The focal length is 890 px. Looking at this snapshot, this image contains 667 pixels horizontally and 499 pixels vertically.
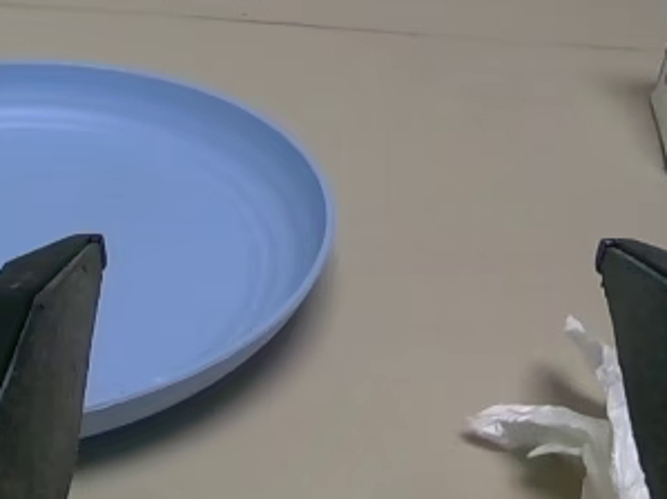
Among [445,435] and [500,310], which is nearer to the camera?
[445,435]

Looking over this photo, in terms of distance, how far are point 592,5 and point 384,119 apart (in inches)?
9.71

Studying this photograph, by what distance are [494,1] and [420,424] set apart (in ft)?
1.259

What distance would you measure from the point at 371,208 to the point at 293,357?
86 millimetres

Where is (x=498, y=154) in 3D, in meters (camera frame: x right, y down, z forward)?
(0.066, -0.038, 0.354)

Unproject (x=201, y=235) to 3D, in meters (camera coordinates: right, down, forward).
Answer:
(-0.040, -0.005, 0.263)

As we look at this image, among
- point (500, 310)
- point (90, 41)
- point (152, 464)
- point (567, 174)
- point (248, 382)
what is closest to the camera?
point (152, 464)

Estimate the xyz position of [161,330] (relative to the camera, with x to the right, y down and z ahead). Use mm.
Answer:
(-44, 21, 225)

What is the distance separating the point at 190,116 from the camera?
30.5 cm

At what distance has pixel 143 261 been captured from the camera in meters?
0.251

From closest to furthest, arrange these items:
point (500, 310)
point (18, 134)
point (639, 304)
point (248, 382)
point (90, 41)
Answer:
point (639, 304), point (248, 382), point (500, 310), point (18, 134), point (90, 41)

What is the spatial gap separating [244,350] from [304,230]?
0.201 ft

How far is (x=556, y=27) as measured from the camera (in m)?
0.503

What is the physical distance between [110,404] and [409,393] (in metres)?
0.082

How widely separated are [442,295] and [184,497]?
108mm

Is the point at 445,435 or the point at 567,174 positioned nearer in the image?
the point at 445,435

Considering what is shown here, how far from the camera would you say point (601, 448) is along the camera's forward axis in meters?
0.193

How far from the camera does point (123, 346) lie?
21.9 centimetres

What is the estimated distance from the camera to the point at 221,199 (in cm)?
27.7

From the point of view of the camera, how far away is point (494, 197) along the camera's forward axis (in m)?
0.324

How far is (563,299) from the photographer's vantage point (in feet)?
0.894

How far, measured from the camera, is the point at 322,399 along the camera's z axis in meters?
0.224
